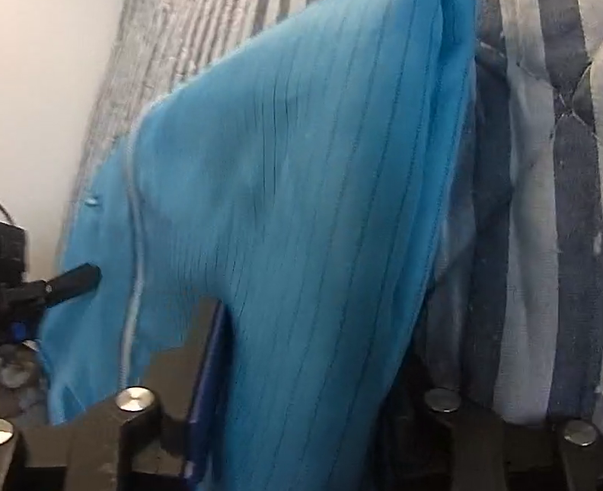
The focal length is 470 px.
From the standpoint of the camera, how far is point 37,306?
337 mm

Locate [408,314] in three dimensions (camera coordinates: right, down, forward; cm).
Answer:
(2.0, 1.3, 8.8)

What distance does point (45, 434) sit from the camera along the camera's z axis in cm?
7.4

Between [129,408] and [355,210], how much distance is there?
2.22 inches

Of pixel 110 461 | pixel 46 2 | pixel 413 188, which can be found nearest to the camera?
pixel 110 461

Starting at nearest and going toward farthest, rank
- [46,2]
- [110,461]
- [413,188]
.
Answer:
[110,461], [413,188], [46,2]

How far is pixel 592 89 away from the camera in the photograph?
86mm

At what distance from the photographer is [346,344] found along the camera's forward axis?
3.49 inches

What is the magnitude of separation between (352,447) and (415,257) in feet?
0.130

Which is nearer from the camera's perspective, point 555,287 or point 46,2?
point 555,287

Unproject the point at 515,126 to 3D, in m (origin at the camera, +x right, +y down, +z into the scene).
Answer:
(0.052, -0.027, 0.103)

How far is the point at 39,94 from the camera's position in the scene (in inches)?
23.89

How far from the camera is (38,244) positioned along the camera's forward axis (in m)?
0.629

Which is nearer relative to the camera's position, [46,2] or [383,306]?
[383,306]

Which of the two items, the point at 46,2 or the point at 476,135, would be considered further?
the point at 46,2

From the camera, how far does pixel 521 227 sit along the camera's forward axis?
0.098 meters

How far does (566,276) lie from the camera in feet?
0.283

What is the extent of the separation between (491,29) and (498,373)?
88 mm

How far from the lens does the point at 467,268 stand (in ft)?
0.354

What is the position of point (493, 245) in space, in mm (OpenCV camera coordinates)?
(44, 1, 103)

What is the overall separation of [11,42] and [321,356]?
28.40 inches

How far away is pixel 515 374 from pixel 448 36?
2.87 inches

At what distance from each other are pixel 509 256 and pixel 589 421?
0.041 metres
